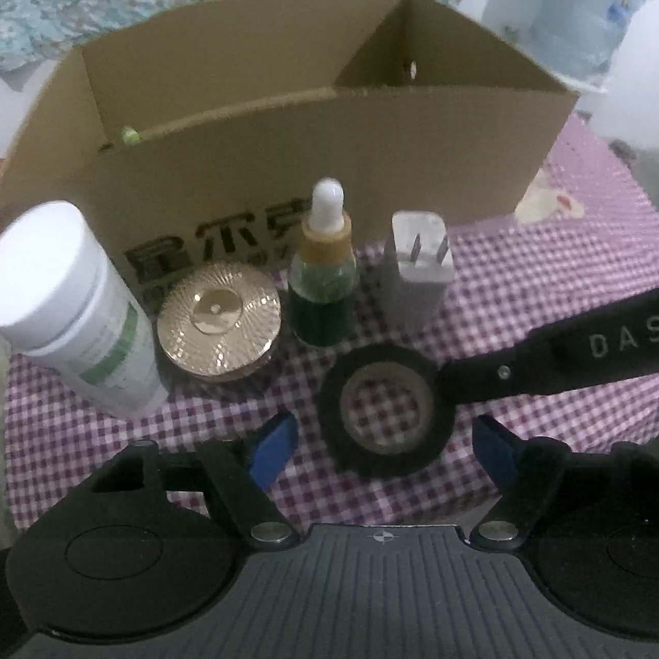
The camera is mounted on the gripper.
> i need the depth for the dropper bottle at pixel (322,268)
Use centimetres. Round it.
14 centimetres
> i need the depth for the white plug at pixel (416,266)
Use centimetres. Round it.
17 centimetres
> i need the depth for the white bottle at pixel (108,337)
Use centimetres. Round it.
11 centimetres
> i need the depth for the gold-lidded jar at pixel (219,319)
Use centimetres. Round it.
15 centimetres
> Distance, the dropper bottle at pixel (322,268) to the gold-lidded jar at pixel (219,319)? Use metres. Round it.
0.05 metres
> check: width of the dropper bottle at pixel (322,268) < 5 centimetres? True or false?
true
